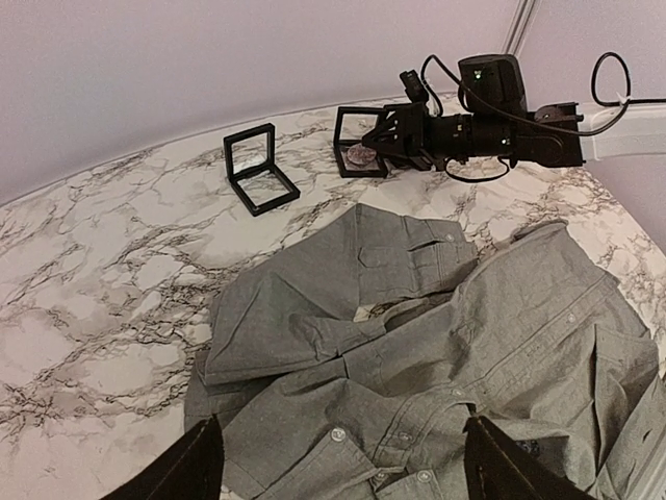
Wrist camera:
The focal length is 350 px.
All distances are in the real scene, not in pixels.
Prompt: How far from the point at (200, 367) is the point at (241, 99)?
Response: They're about 444 millimetres apart.

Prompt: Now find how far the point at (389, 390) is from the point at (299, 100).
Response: Estimated: 516 millimetres.

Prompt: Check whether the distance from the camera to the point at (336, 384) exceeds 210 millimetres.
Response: Yes

